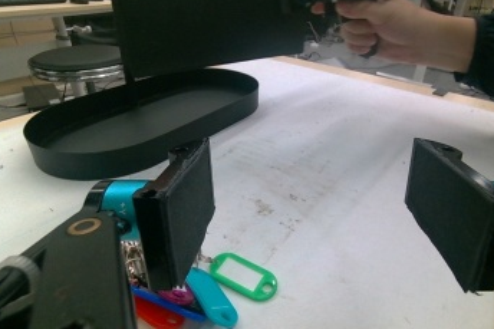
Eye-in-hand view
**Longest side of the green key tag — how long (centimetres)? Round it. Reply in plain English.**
Around 5 cm, longest side.

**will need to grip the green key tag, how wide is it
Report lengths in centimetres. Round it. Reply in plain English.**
My estimate is 2 cm.

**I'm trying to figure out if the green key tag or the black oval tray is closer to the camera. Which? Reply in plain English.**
Pretty sure it's the green key tag.

